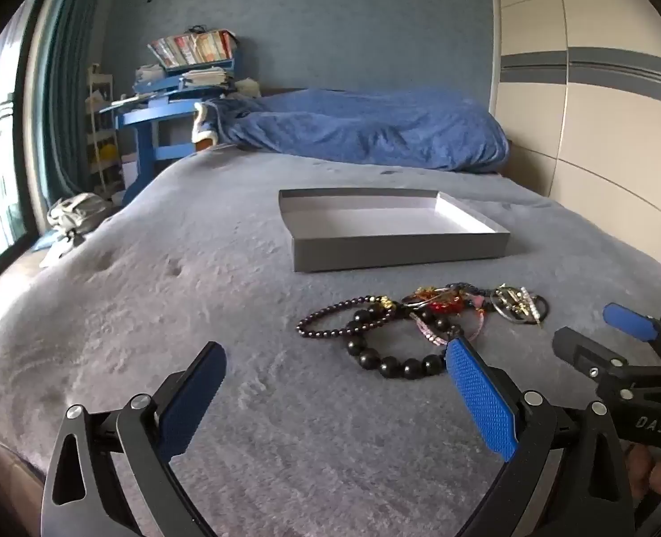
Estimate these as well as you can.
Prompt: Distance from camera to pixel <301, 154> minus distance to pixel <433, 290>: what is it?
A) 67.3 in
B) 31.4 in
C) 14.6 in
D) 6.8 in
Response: B

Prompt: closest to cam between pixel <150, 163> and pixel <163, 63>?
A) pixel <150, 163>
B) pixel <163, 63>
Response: B

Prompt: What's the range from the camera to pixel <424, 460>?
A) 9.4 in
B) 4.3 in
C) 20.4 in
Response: B

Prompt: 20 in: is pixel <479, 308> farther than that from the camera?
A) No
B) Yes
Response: A

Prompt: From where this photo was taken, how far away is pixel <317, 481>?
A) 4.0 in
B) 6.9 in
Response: A

